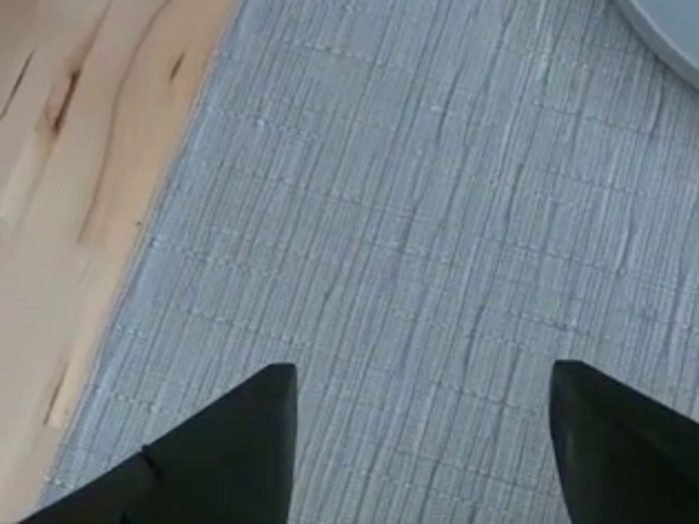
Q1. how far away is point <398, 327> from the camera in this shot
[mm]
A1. ~249 mm

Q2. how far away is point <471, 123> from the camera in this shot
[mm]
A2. ~267 mm

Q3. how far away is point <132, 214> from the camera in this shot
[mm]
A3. ~263 mm

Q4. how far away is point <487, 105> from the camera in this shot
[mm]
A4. ~269 mm

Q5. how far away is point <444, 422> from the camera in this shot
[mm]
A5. ~240 mm

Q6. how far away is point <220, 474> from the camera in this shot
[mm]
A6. ~70 mm

